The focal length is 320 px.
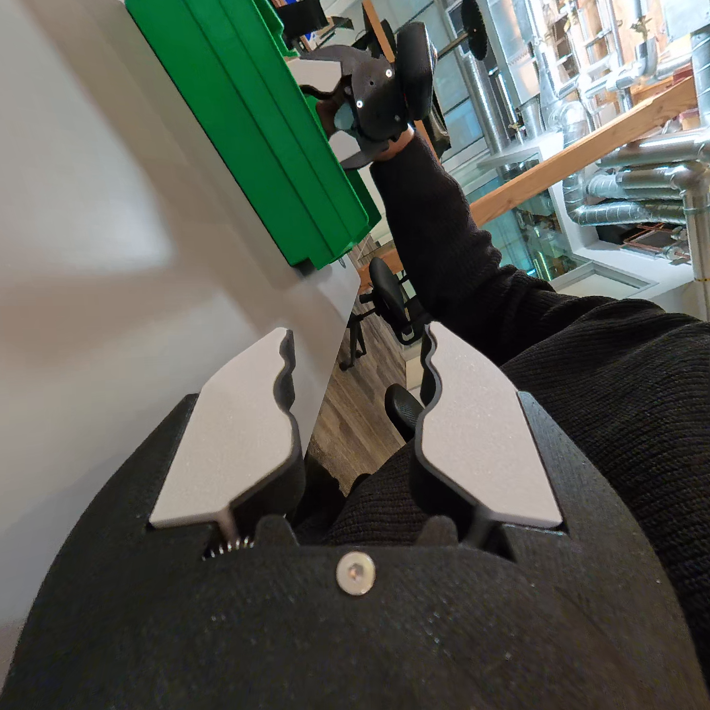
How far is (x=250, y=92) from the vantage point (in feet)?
0.97

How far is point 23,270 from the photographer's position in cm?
12.7

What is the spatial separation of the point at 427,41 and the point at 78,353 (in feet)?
1.09

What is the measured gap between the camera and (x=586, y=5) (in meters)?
3.12

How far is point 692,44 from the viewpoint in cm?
180.4

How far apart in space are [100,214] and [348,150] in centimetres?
26.4

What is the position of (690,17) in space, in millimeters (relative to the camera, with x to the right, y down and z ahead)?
(1823, -1833, 1702)

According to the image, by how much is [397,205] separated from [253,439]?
0.45 metres

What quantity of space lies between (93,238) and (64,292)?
1.54 inches

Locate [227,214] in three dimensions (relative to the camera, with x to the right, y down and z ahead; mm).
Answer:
(-113, -125, 289)

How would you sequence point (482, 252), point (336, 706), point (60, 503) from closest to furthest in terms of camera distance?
point (336, 706) < point (60, 503) < point (482, 252)

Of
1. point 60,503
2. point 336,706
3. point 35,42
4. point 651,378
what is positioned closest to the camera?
point 336,706

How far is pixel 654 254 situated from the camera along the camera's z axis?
2957mm

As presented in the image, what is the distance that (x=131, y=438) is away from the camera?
0.14 meters

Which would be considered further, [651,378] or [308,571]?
[651,378]

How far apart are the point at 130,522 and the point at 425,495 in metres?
0.06

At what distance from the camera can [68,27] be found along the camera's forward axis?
0.21 meters

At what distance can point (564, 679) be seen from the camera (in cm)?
4.0

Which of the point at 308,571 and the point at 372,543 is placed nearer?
the point at 308,571

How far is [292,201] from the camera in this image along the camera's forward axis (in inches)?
12.98

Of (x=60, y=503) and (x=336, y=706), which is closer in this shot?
(x=336, y=706)

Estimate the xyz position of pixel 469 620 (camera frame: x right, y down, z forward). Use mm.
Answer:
(16, 37, 45)
